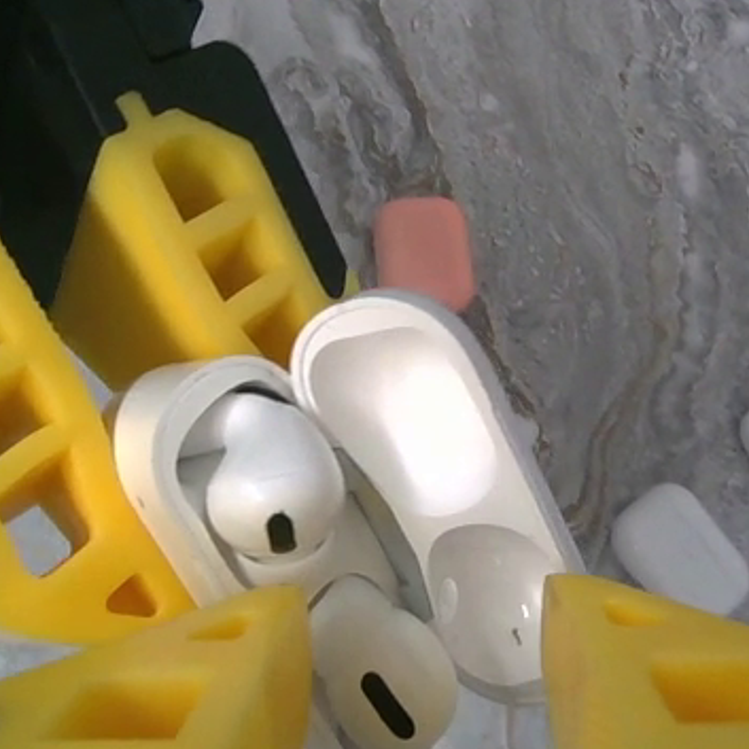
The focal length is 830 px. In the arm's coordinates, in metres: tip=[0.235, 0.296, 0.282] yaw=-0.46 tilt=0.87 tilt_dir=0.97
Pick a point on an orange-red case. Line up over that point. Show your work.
Orange-red case: pixel (425, 251)
Spot straight below the gripper: (411, 623)
Offset right in the image ≈ 0.043 m
Offset up in the image ≈ 0.174 m
Image right, in the arm's axes = (cos(yaw), sin(yaw)) = (cos(-0.46), sin(-0.46)) = (0.896, -0.444)
Image up, in the arm's axes = (-sin(yaw), cos(yaw)) = (0.444, 0.896)
Move = offset right × image right + offset up × image up = 0.043 × (0.896, -0.444) + 0.174 × (0.444, 0.896) = (0.116, 0.137) m
New position = tip + move = (0.235, 0.296) + (0.116, 0.137) = (0.351, 0.433) m
Distance to move = √(0.116² + 0.137²) = 0.180 m
Lined up before moving (within 0.02 m)? 0.180 ≥ 0.02, so no
